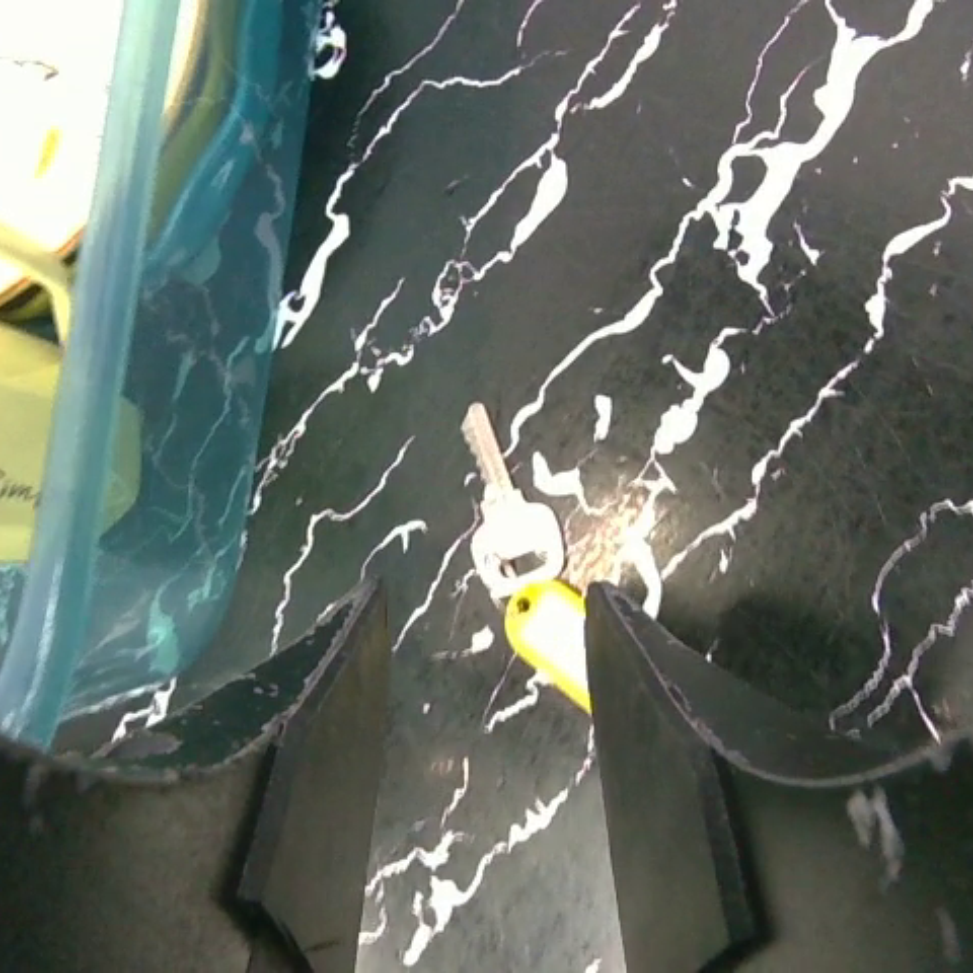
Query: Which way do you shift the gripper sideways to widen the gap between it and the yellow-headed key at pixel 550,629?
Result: left
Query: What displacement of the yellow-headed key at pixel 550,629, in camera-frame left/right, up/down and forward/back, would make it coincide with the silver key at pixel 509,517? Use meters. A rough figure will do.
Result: 0.01 to the left, 0.03 up, 0.01 forward
